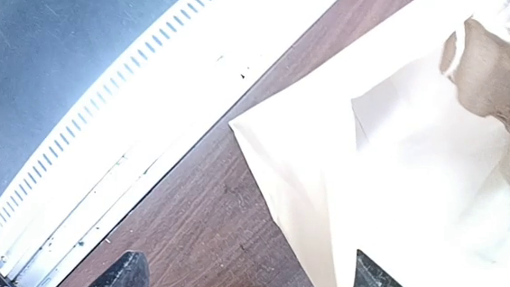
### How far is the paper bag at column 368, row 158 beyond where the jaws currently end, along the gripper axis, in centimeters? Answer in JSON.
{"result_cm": 20.2}

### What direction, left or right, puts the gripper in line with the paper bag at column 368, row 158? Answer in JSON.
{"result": "right"}

